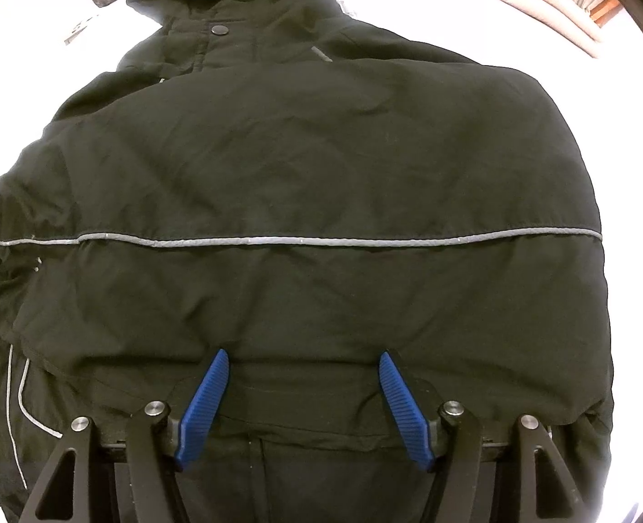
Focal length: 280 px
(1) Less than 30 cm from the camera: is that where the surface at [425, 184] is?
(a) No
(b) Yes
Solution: (b)
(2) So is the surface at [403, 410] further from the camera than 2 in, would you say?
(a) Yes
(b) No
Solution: (a)
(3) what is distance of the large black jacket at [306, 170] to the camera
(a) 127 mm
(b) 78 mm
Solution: (a)
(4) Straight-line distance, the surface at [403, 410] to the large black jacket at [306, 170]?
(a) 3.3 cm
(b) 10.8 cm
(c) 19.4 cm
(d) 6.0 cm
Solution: (b)
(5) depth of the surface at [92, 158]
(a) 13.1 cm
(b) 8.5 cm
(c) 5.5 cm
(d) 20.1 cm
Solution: (a)
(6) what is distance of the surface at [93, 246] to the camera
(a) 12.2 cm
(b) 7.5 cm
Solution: (a)
